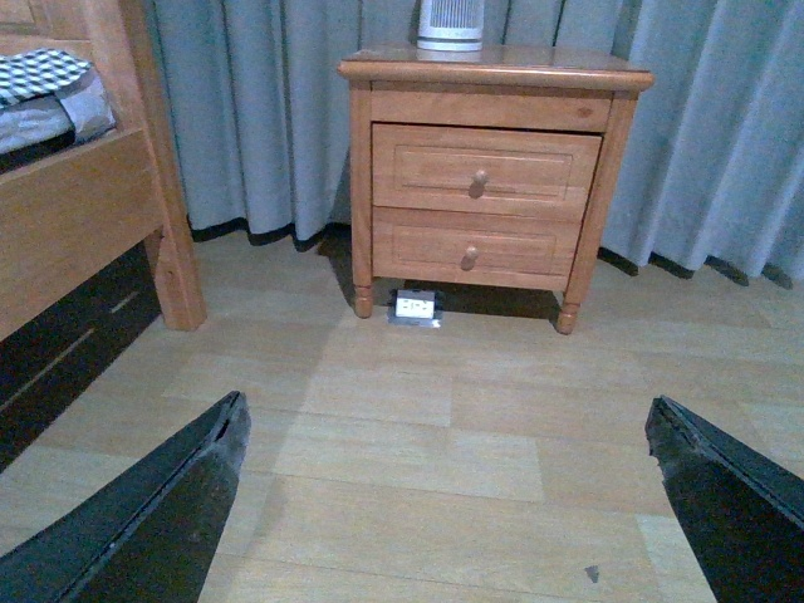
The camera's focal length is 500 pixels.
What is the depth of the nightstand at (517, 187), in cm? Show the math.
Real size ≈ 43.8 cm
Endpoints: (351, 174), (612, 195)
Size in the image = √((612 - 351)² + (195 - 174)²) = 262 px
Distance = focal length · real size / size in the image = 500 · 43.8 / 262 = 83.6 cm
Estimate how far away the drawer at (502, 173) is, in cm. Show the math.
Real size ≈ 36.3 cm
Endpoints: (373, 166), (590, 178)
Size in the image = √((590 - 373)² + (178 - 166)²) = 217 px
Distance = focal length · real size / size in the image = 500 · 36.3 / 217 = 83.6 cm
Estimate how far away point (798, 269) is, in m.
1.158
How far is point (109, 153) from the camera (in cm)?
70.0
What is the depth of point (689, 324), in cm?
106.2
